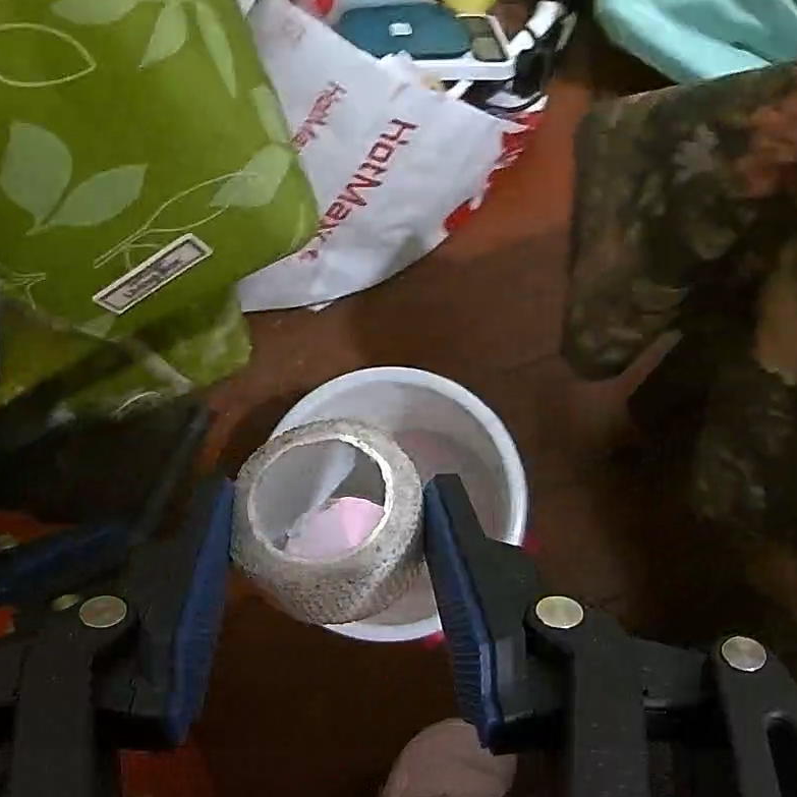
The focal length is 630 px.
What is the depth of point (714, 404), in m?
0.28
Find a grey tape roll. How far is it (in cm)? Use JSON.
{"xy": [330, 458], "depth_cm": 12.3}
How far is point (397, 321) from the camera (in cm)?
64.7
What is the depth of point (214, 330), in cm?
60.1
